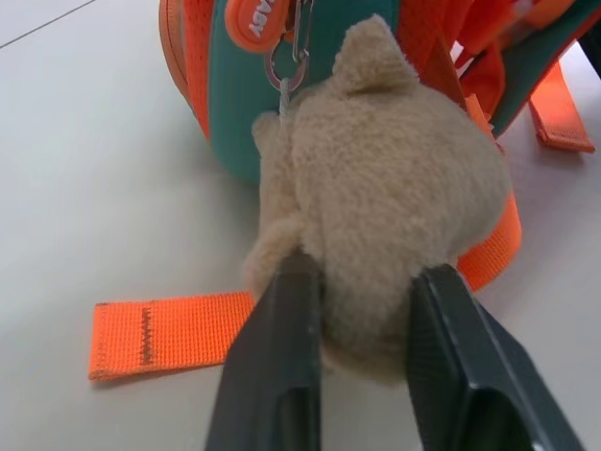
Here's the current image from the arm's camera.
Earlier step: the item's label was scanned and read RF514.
Q1. Give me the range from the camera to the tan plush animal at pixel (391, 177). Use a full sentence.
A1. The range from the camera to the tan plush animal at pixel (391, 177) is 3.3 inches.

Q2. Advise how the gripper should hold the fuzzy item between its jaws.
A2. Gently, without pulling on its clip

Q3. Which of the point at (402, 31) and the point at (567, 282) is at the greater distance from the camera? Use a full sentence.
A3. Of the point at (402, 31) and the point at (567, 282), the more distant from the viewpoint is the point at (567, 282).

Q4. Which object, the point at (201, 104) or the point at (404, 376), has more distance to the camera? Use a full sentence.
A4. Seen from the camera, of the point at (201, 104) and the point at (404, 376) the further one is the point at (201, 104).

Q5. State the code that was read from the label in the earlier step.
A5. The label read RF514.

Q6. As seen in the photo, which lies farther from the camera: the point at (376, 137) or the point at (222, 93)? Use a full sentence.
A6. Between the point at (222, 93) and the point at (376, 137), the one that lies farther from the camera is the point at (222, 93).

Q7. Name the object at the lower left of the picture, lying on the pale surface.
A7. An orange strap

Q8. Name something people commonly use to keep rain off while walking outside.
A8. An umbrella

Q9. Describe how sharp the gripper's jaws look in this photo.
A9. Blurry and out of focus

